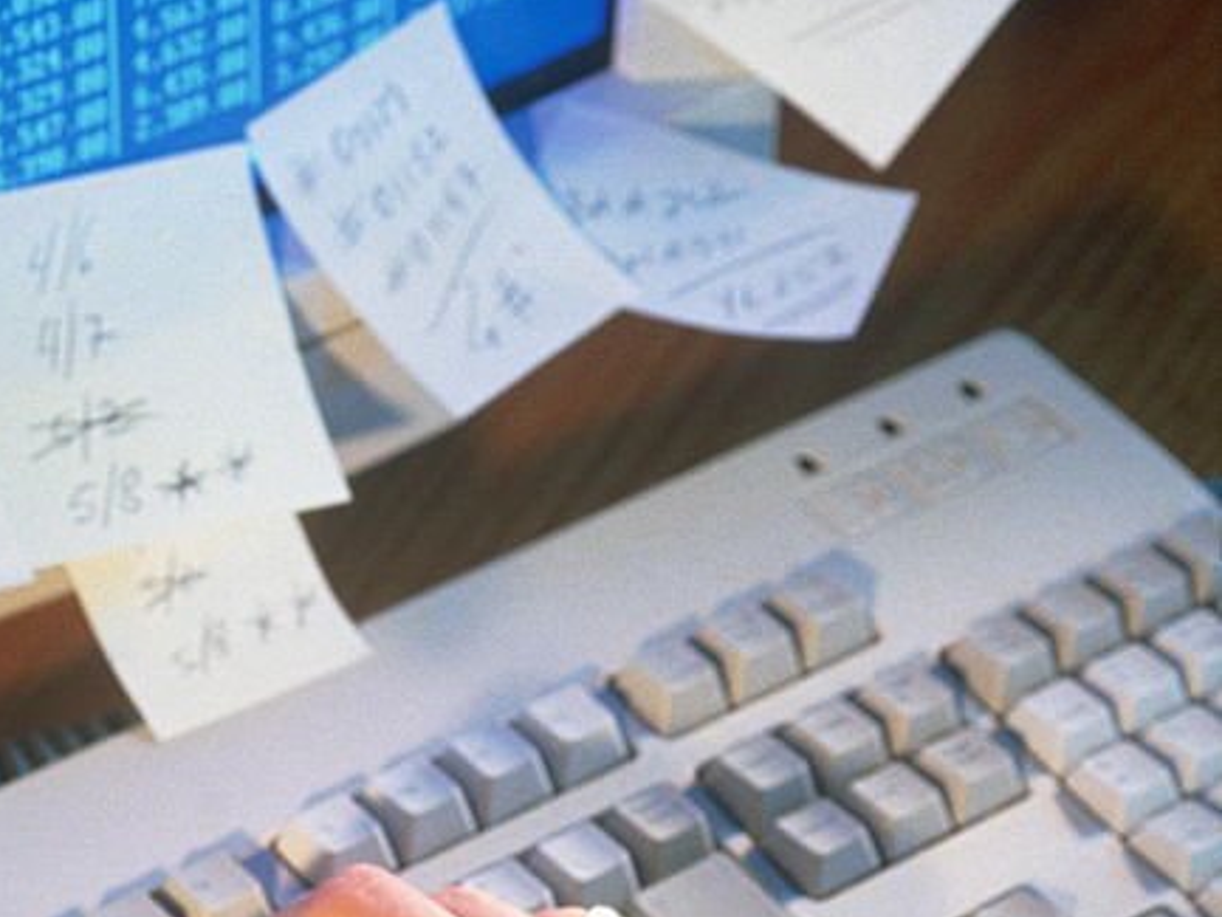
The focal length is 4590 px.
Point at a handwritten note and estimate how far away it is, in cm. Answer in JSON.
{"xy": [131, 356], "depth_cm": 101.2}
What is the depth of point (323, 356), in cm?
106.1
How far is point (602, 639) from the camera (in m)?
1.038
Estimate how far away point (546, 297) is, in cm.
107.5
